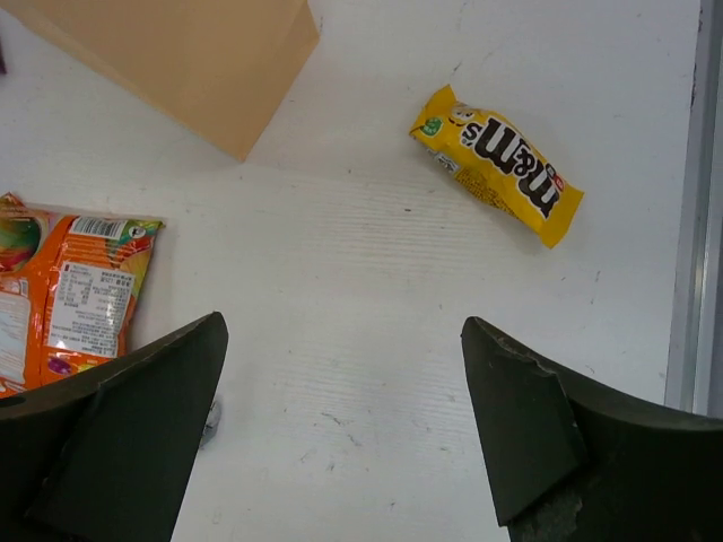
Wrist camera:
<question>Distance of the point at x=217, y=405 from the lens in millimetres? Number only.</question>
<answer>330</answer>
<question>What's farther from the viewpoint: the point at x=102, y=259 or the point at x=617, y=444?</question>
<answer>point at x=102, y=259</answer>
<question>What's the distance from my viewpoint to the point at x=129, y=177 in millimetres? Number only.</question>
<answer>339</answer>
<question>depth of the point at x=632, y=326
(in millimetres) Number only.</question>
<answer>307</answer>
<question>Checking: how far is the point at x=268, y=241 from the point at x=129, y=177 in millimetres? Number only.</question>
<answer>121</answer>
